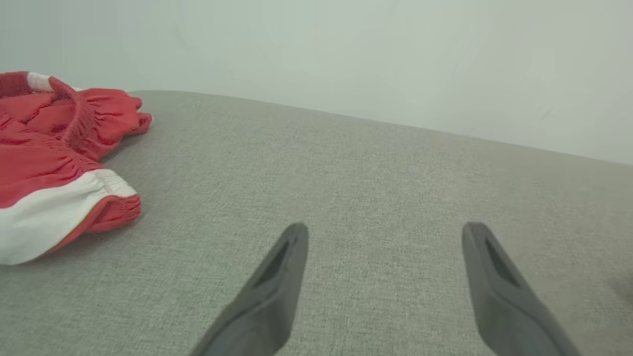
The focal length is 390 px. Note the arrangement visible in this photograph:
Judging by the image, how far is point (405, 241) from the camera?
247mm

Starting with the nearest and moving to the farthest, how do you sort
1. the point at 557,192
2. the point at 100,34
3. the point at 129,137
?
1. the point at 557,192
2. the point at 129,137
3. the point at 100,34

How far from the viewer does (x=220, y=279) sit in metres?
0.220

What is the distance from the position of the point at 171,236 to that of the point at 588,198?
34.0 cm

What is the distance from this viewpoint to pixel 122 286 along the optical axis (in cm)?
21.7

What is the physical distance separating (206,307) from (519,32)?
55.5 centimetres

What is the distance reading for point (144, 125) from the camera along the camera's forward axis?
0.377 metres

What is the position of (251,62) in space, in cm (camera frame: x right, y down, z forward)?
(-9.5, -17.5, 63.4)

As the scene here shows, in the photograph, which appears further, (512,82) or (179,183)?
(512,82)

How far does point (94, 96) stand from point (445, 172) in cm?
30.2

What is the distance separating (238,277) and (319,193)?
0.314 ft

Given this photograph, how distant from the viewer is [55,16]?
0.668 meters

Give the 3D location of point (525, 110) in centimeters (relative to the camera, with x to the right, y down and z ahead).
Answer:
(33.0, -10.9, 57.6)

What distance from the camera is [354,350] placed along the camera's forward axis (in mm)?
182

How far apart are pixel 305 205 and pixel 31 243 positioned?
0.153 m

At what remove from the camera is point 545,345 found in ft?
0.197

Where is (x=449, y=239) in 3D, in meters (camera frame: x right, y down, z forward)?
(0.091, 0.042, 0.249)

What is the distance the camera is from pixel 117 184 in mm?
254

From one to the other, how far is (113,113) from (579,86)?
0.604m

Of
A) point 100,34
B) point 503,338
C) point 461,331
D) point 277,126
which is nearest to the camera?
point 503,338

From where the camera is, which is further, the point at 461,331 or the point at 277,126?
the point at 277,126

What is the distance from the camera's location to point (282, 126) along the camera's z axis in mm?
406

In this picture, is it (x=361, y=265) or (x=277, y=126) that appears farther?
(x=277, y=126)
